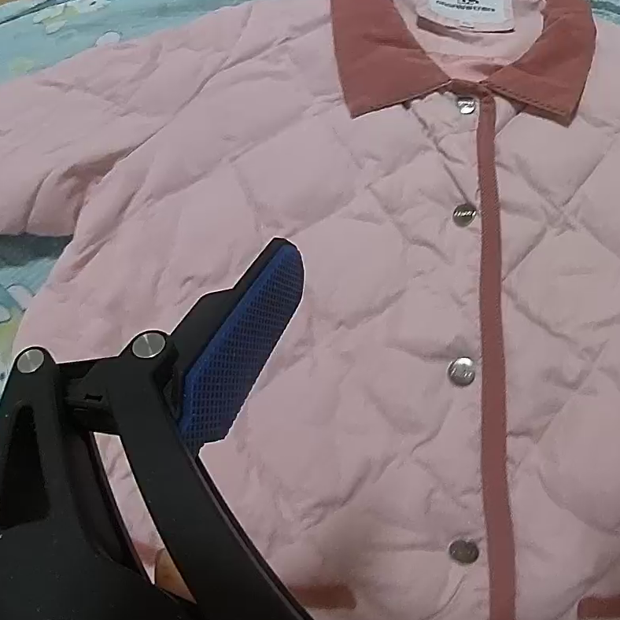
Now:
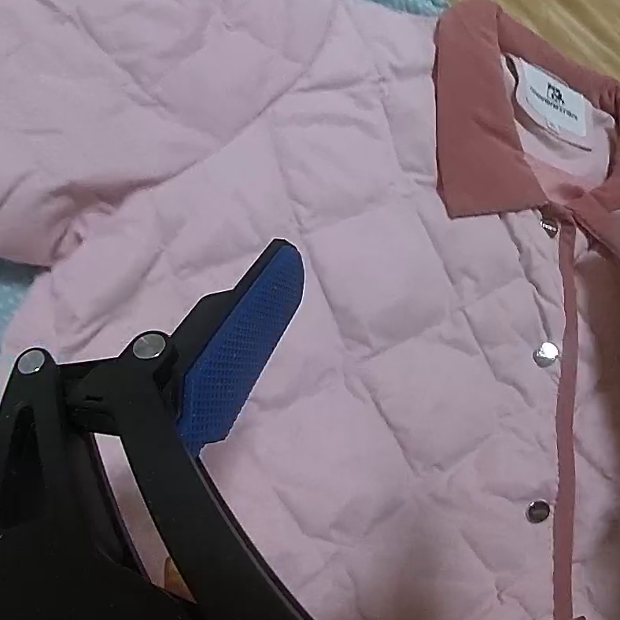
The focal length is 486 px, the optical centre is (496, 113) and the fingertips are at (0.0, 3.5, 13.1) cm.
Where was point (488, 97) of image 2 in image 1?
[378, 17]
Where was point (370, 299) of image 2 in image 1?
[282, 192]
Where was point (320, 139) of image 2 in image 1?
[241, 93]
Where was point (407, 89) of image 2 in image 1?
[310, 38]
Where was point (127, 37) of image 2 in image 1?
[107, 81]
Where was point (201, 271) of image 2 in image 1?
[161, 199]
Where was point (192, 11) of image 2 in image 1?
[146, 49]
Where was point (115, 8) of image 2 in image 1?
[99, 68]
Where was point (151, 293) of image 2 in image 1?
[127, 223]
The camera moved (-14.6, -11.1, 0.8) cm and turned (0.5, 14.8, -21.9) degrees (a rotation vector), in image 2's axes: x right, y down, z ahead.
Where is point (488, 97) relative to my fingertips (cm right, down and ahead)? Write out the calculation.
Match in image 1: (378, 17)
Lens distortion: small
Corrected for the turn = (378, 17) rotated by (-0.5, -14.8, 21.9) degrees = (287, -53)
Parallax in x = 287 - 488 = -201 px
Pixels from centre = 287 - 496 = -209 px
Depth = (focal length * move right - pixels from centre * move ahead) / parallax = (486 * (-14.6) - (-209) * 0.8) / (-201) = (-7095.6 - (-167.2)) / (-201) = -6928.4 / (-201) = 34.5 cm
Right of the camera = (x - centre x) * depth / focal length = (488 - 496) * 34.5 / 486 = -0.6 cm
Down from the camera = (y - centre y) * depth / focal length = (97 - 113) * 34.5 / 486 = -1.1 cm
Offset = (right, down, depth) - fingertips = (-0.6, -1.1, 34.5) - (0.0, 3.5, 13.1) = (-0.6, -4.6, 21.4) cm
Between the fingers? no
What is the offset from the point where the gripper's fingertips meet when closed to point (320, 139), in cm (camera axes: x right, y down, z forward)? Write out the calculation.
Match in image 1: (241, 93)
Lens distortion: too large to triangulate
Estimated depth: about 25.8 cm
Right of the camera: about -9.8 cm
Down from the camera: about 1.4 cm
Offset = (right, down, depth) - fingertips = (-9.8, 1.4, 25.8) - (0.0, 3.5, 13.1) = (-9.8, -2.1, 12.7) cm
Between the fingers? no
